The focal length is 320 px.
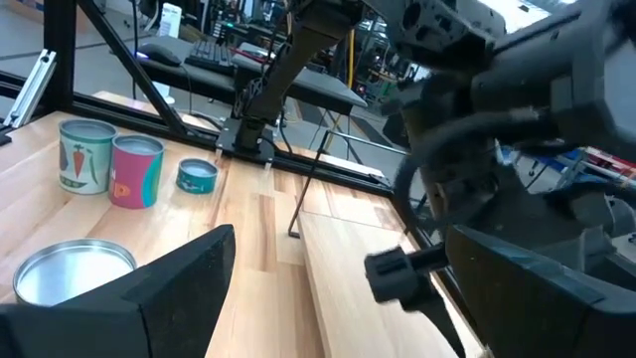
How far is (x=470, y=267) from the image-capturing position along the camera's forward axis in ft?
0.305

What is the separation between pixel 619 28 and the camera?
6.03 inches

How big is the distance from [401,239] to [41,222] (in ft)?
1.639

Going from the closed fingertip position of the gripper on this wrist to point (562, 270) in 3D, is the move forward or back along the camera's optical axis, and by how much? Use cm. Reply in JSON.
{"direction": "back", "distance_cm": 3.8}

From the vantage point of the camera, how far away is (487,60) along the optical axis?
0.200 m

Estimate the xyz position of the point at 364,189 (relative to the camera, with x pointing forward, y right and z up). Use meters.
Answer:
(0.784, 0.118, -0.019)

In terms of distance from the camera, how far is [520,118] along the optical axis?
6.70 inches

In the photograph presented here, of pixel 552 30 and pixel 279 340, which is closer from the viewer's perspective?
pixel 552 30

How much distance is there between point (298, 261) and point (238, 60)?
75.8 centimetres

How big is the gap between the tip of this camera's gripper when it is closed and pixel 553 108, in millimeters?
125

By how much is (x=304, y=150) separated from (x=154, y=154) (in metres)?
0.467

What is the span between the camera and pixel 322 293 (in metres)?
0.362

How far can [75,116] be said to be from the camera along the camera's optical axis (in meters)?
0.622

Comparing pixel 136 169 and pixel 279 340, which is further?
pixel 136 169

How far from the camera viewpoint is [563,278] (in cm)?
6.7

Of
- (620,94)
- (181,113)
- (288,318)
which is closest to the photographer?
(620,94)

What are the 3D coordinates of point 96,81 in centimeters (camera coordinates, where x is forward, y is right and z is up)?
(261.0, -178.8, 82.3)

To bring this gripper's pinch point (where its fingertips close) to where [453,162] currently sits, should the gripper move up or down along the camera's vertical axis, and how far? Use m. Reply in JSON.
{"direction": "up", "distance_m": 0.031}

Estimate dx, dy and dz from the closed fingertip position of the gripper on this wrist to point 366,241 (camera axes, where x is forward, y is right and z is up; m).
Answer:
(0.387, 0.067, -0.073)

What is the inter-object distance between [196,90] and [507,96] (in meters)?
0.953

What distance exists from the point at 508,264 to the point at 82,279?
0.256 m

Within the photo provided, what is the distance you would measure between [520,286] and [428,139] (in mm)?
161

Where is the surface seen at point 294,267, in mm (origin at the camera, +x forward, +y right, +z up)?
(455, -30, -120)

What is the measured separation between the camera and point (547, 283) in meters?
0.066

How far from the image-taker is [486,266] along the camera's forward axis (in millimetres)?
85

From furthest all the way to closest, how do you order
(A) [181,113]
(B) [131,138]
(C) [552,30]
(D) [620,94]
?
(A) [181,113] > (B) [131,138] > (C) [552,30] > (D) [620,94]
